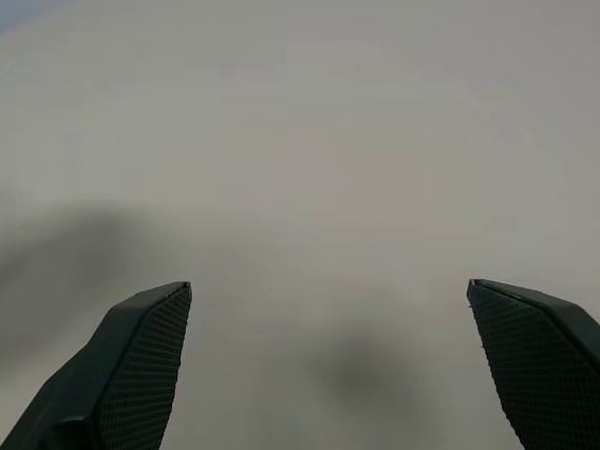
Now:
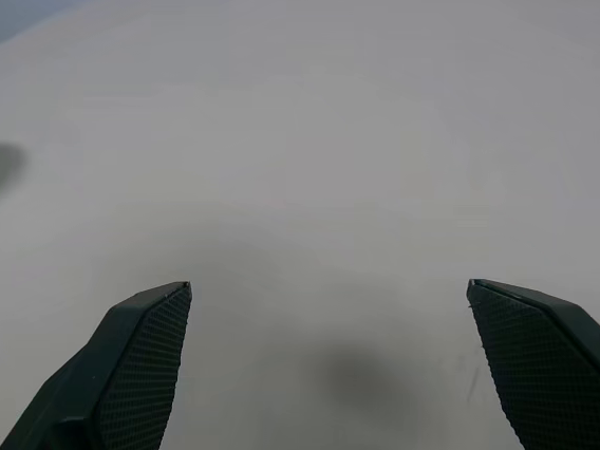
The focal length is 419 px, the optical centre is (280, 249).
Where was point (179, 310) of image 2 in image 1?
on the gripper
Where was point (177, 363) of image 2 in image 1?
on the gripper
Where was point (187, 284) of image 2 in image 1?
on the gripper
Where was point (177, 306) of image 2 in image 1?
on the gripper
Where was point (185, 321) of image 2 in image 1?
on the gripper
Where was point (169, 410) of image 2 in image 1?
on the gripper
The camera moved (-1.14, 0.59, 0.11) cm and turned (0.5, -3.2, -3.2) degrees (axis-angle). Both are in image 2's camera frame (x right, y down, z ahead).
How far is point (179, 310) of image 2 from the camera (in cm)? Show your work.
Same point in image 1: it moves with the camera, so can't triangulate
Estimated depth ≈ 9.6 cm
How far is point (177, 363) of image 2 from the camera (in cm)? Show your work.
Same point in image 1: it moves with the camera, so can't triangulate
Estimated depth ≈ 9.3 cm
